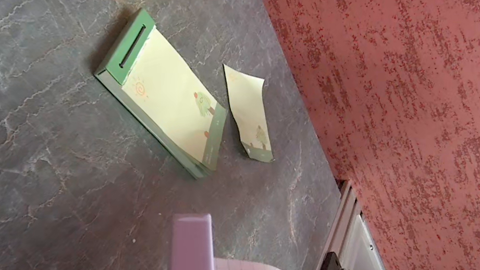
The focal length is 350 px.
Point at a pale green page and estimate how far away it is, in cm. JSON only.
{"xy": [164, 87], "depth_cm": 34.6}
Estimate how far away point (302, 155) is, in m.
0.592
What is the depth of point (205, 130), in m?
0.376
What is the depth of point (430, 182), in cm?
65.6
